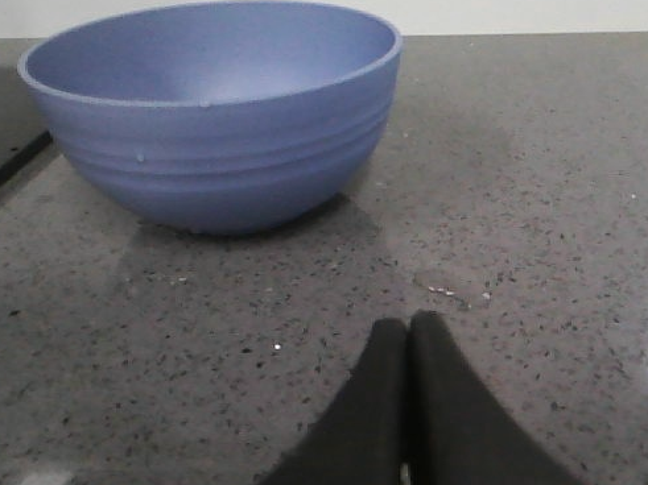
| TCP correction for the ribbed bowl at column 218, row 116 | left: 2.3 in / up: 0.9 in |
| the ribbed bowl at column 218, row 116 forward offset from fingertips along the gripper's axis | 3.7 in |
